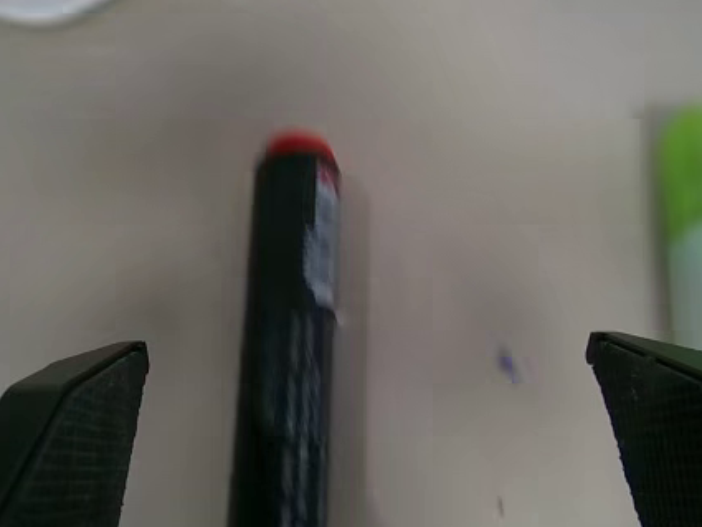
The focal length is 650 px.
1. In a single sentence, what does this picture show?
It shows a blurry close view of a black, red-ended, marker-like cylinder on a pale surface, with gripper fingers at both lower sides.
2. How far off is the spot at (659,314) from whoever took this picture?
That's 15.6 centimetres.
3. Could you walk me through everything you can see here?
A dark cylinder that looks like a marker, with a red end and a pale label, lies on a light surface between two black ribbed gripper fingers. A green and white object is partly visible at the right edge, and part of something white and rounded shows at the top left. There are also a couple of small dark marks on the surface, and the whole view is rather blurry.
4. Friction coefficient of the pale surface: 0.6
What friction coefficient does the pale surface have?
The pale surface has a friction coefficient of 0.6.
